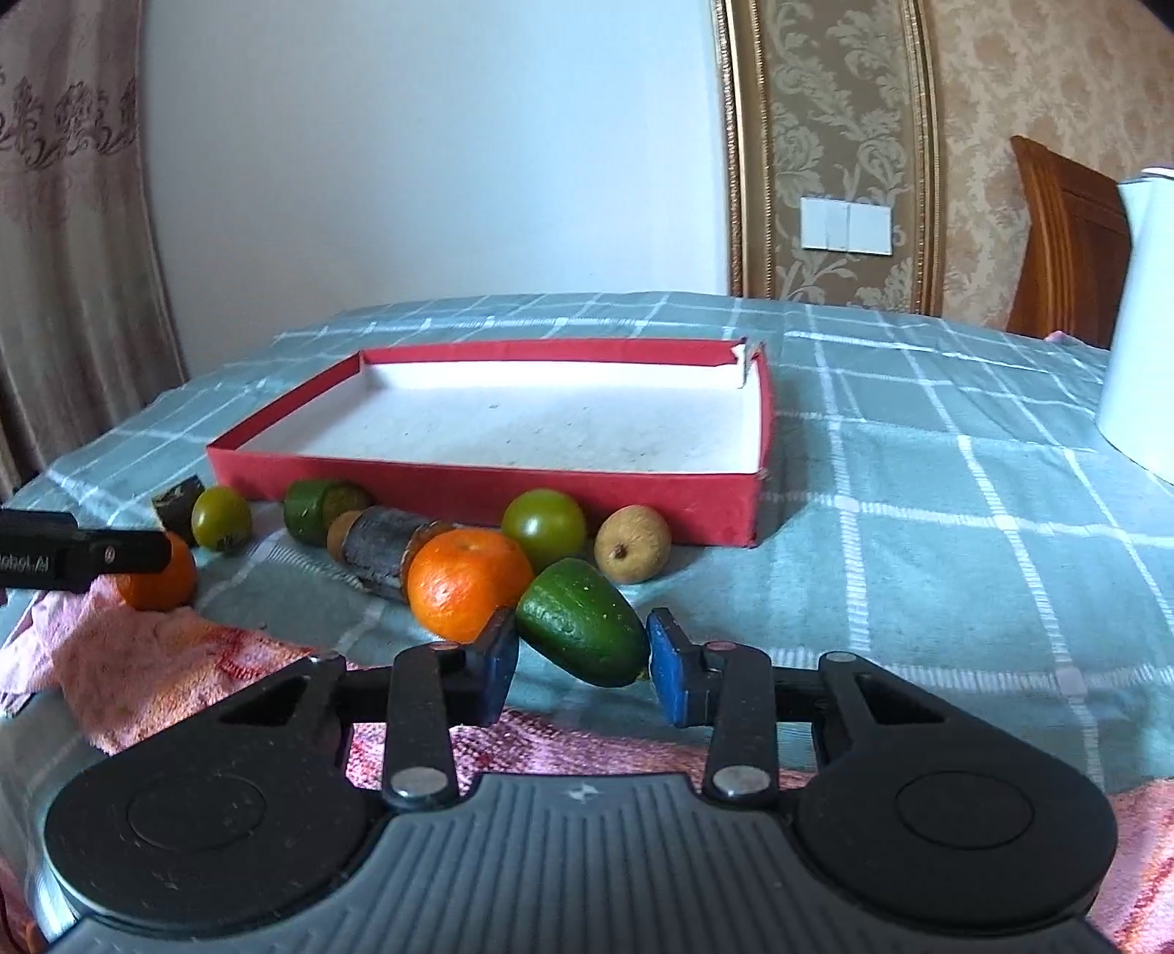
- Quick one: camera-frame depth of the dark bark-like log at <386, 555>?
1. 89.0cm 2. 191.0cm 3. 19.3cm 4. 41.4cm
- 3.
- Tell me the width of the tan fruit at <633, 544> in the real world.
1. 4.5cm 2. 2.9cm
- 2.
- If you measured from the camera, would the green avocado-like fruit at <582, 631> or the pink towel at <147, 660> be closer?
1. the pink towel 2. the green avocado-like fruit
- 2.
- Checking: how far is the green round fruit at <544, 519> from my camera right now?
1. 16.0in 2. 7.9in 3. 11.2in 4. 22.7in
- 2.
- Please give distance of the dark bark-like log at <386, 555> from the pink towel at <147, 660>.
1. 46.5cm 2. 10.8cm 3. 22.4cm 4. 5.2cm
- 2.
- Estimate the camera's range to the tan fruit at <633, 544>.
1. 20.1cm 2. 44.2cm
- 1.
